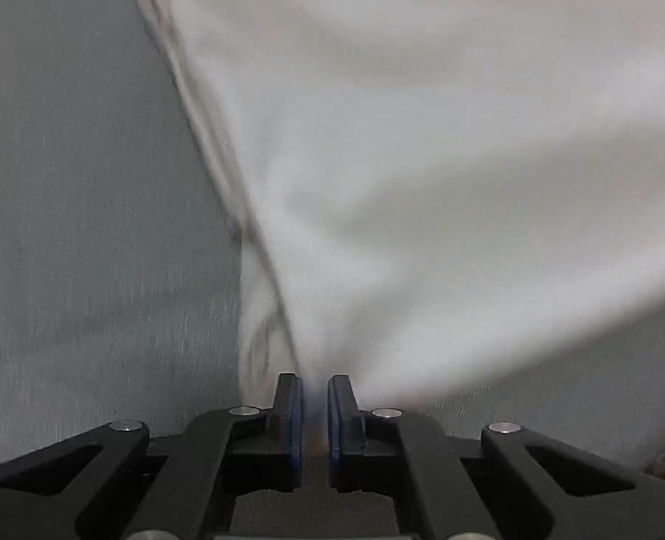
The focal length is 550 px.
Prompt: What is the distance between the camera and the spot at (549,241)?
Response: ~7.6 inches.

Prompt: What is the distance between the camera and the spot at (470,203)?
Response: ~7.5 inches.

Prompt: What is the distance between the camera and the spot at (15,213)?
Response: ~8.1 inches.

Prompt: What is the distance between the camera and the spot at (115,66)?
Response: ~9.0 inches.

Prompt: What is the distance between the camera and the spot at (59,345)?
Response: ~7.7 inches.

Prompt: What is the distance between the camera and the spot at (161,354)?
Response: ~7.9 inches.

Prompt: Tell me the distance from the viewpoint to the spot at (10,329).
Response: ~7.7 inches.

